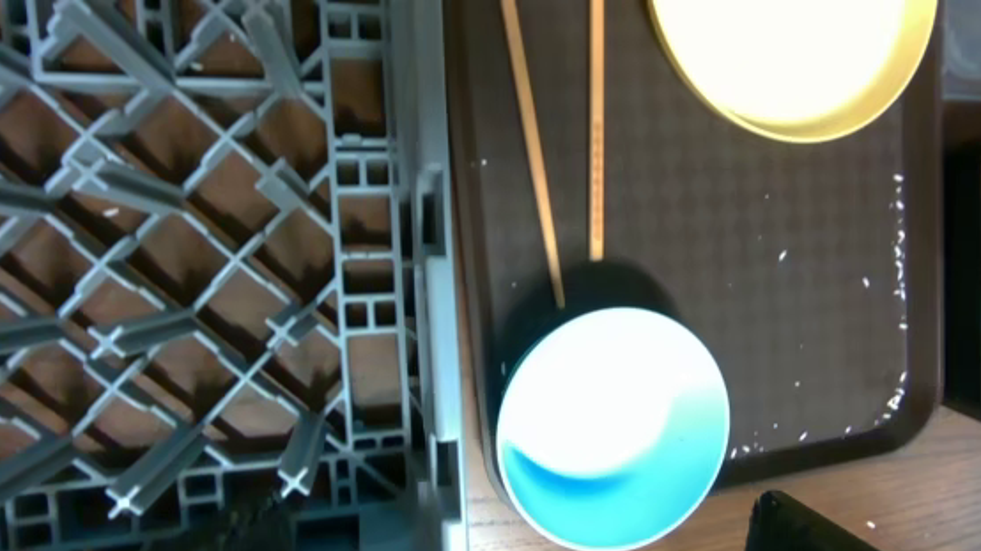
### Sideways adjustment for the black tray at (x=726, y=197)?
Right: 12.3 centimeters

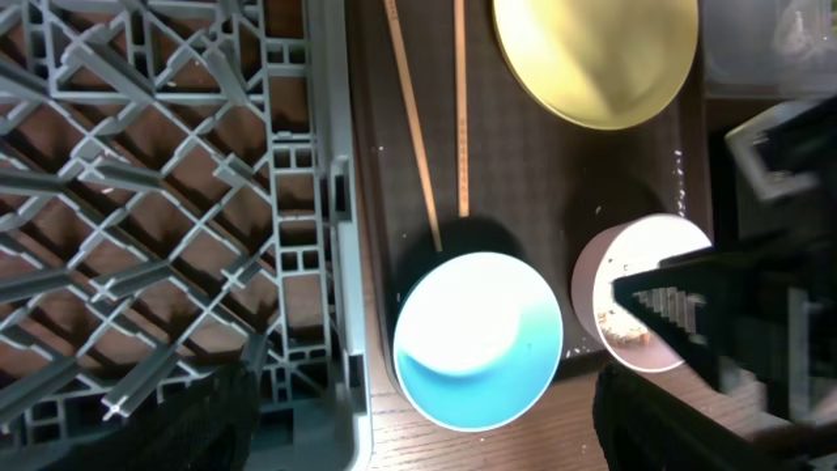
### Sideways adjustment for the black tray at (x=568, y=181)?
Right: 11.9 centimeters

